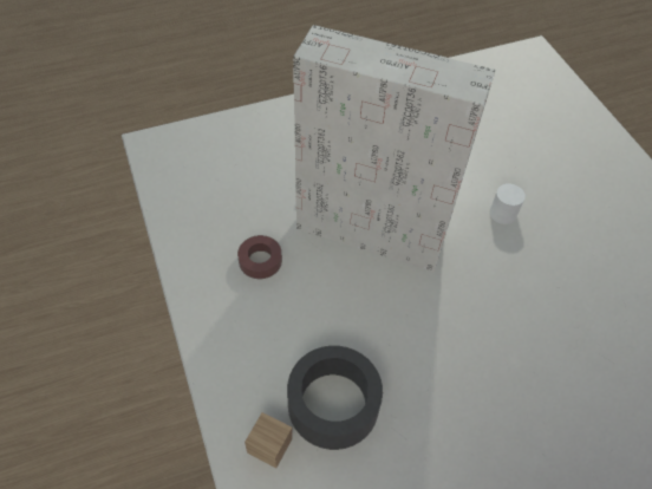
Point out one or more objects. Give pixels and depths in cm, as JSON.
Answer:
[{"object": "cylinder", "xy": [507, 203], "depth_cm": 89.1}, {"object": "block", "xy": [268, 439], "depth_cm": 69.3}, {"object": "box", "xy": [382, 142], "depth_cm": 71.9}]

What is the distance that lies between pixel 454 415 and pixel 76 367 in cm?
132.5

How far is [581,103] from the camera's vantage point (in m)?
1.077

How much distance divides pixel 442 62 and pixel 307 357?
14.01 inches

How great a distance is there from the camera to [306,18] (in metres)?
2.716

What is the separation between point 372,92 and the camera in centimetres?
66.9

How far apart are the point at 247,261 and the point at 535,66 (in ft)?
2.090

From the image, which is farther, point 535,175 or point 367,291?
point 535,175

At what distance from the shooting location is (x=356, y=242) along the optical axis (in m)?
0.883

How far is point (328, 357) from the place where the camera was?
29.20 inches

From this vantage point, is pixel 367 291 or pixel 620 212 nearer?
pixel 367 291

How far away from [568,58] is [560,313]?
205.9cm

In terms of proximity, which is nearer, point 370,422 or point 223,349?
point 370,422

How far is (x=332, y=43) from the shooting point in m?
0.682

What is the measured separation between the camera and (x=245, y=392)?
0.764 meters

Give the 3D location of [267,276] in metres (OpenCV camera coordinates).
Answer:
(-0.078, 0.044, 0.858)

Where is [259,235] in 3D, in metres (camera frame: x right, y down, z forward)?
(-0.091, -0.012, 0.877)

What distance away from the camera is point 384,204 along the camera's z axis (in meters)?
0.800
